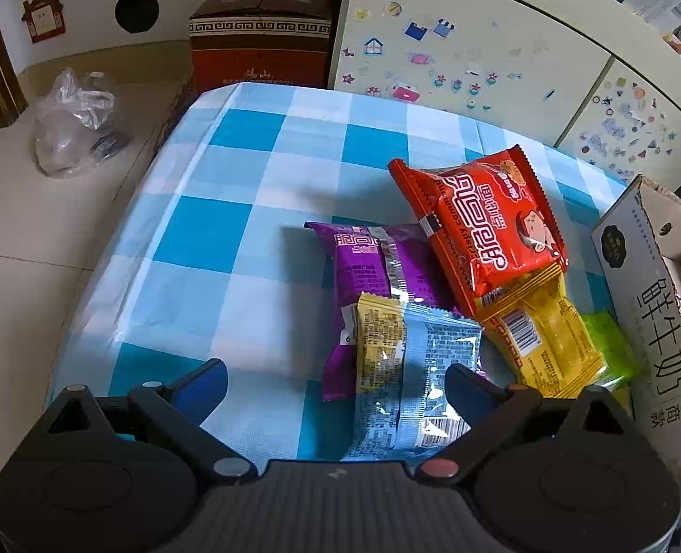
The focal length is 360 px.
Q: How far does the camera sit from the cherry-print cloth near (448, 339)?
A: not in the image
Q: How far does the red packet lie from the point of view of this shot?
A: around 0.180 meters
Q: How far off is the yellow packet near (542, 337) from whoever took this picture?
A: around 0.178 meters
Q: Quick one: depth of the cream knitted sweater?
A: no cream knitted sweater visible
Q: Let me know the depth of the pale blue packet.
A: around 0.155 meters
